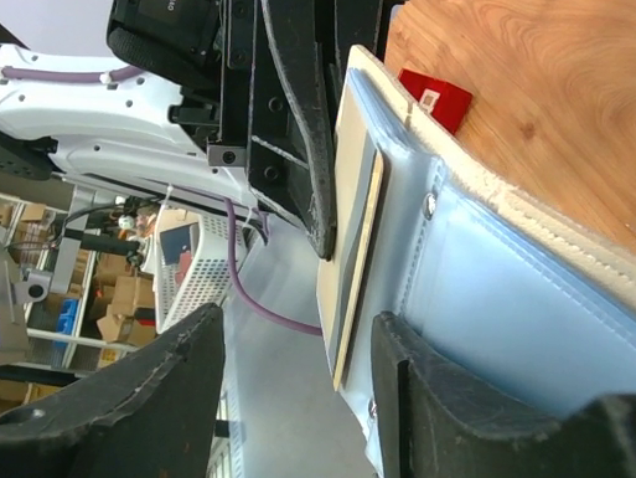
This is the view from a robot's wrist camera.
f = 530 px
[request] Is the spot at pixel [191, 396] set back farther from the camera than the spot at pixel [97, 319]? Reply YES or NO.
[reply] NO.
[request] what depth is the spot at pixel [217, 266] at
Give it in inches.
[reply] 37.6 inches.
[request] Estimate depth: the spot at pixel [463, 361]. Give it in inches.
[reply] 4.4 inches.
[request] Is distance camera to the spot at pixel [518, 365] smaller than 9 inches? Reply YES or NO.
[reply] YES.
[request] Camera-wise, the spot at pixel [176, 332] or the spot at pixel [63, 328], which is closer?
[reply] The spot at pixel [176, 332].
[request] What distance separates the spot at pixel [63, 328] from the spot at pixel [518, 365]? Give it in inches.
[reply] 172.5 inches.
[request] Estimate the distance that separates the spot at pixel [97, 319] and the spot at pixel [191, 396]. Give it in inches.
[reply] 169.6 inches.
